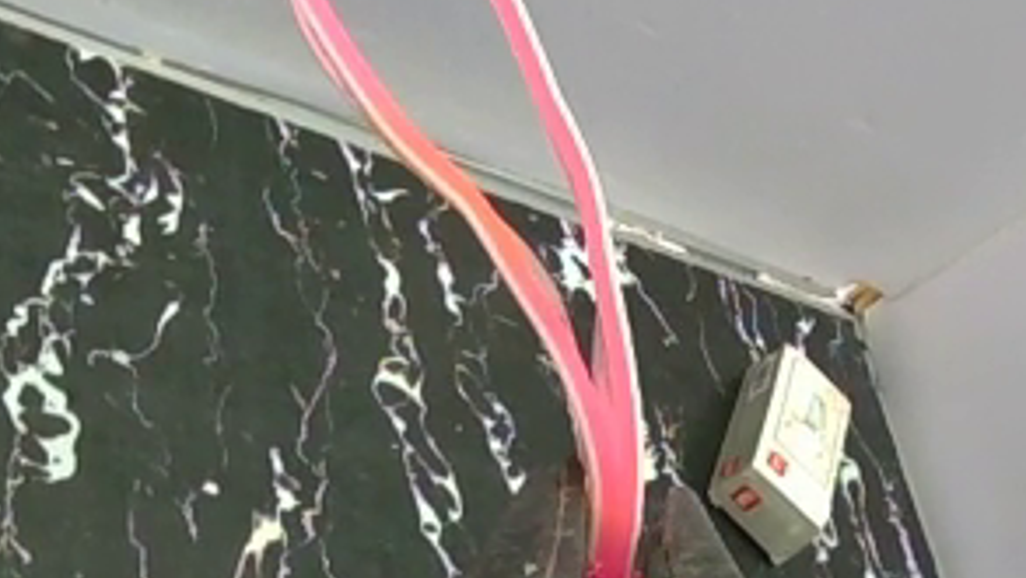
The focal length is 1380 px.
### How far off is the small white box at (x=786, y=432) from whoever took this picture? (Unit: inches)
28.2

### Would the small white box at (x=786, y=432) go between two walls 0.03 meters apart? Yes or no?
No

